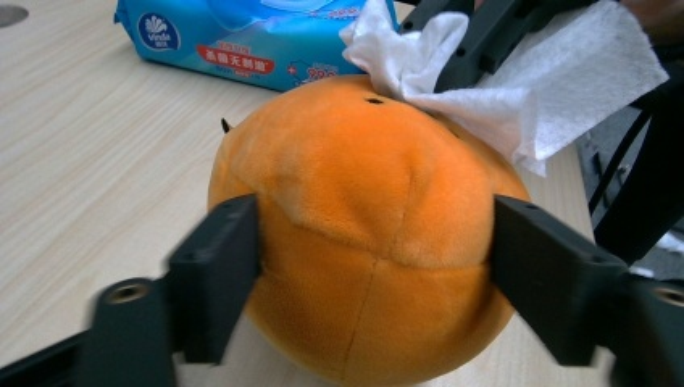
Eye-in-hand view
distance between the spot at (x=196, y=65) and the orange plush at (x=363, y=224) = 10.0in
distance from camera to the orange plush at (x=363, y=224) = 3.1in
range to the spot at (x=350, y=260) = 3.1in
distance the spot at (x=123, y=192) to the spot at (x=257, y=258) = 6.3in
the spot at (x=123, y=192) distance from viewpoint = 8.0in
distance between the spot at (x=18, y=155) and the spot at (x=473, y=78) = 10.3in
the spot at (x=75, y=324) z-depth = 6.1in
